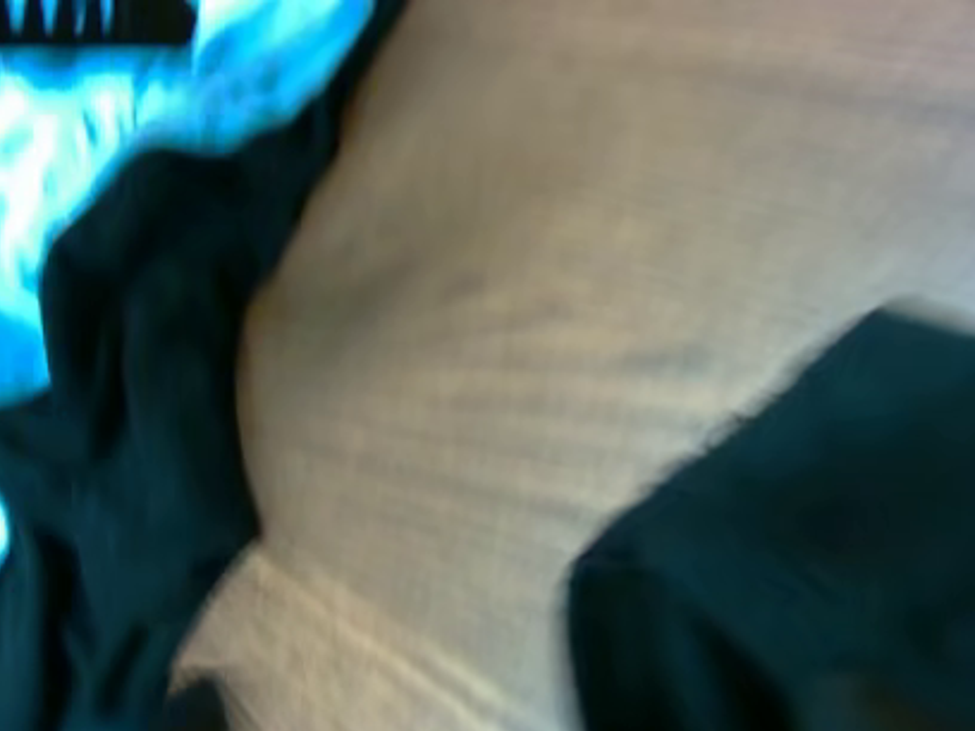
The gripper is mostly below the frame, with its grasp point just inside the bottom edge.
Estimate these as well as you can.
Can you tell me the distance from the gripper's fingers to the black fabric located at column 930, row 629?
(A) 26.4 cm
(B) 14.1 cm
(B) 14.1 cm
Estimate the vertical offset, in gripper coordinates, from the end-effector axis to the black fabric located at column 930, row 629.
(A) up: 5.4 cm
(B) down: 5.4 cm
(B) down: 5.4 cm
